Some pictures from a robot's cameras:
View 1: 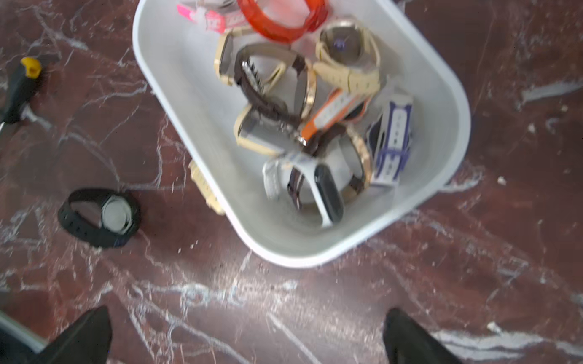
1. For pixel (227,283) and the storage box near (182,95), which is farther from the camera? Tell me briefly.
pixel (227,283)
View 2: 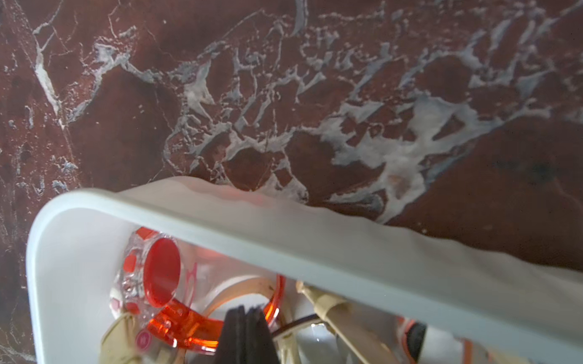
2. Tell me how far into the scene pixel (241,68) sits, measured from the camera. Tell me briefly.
Depth: 130 mm.
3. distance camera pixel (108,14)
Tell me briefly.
Around 139 mm.
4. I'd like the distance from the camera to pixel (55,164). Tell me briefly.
I'd estimate 179 mm.
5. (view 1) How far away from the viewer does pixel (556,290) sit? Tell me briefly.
Somewhere near 240 mm.
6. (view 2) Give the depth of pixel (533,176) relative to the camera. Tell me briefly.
Close to 116 mm.
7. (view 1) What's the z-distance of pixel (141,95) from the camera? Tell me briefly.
I'd estimate 285 mm.
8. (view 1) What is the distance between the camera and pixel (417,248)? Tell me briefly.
Looks like 252 mm.
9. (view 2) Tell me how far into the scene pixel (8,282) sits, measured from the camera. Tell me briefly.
235 mm or so.
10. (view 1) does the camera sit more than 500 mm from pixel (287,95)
no
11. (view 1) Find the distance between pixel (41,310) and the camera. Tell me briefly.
313 mm.
